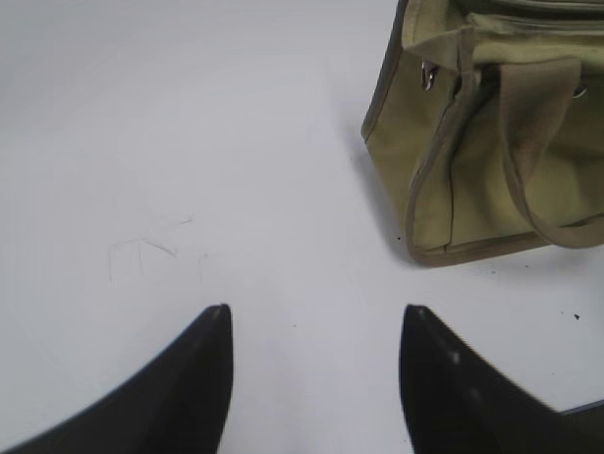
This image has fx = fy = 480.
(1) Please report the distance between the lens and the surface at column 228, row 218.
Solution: about 42.5 cm
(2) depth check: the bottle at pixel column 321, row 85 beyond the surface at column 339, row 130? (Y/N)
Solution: not visible
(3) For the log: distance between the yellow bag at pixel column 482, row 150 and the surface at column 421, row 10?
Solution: about 10.2 cm
